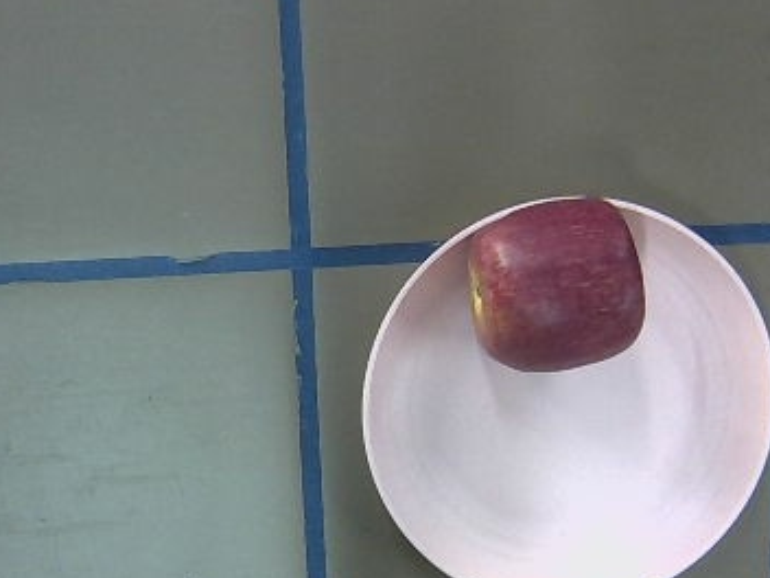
**I'd like to know the width of the apple at pixel (554, 268).**
The apple at pixel (554, 268) measures 2.8 inches across.

**Depth-wise, the apple at pixel (554, 268) or the bowl at pixel (563, 491): which comes first?**
Of the apple at pixel (554, 268) and the bowl at pixel (563, 491), the lower depth value goes to the apple.

**I'm wondering how far the bowl at pixel (563, 491) is from the apple at pixel (554, 268).**
The Euclidean distance from the apple at pixel (554, 268) to the bowl at pixel (563, 491) measures 5.4 inches.

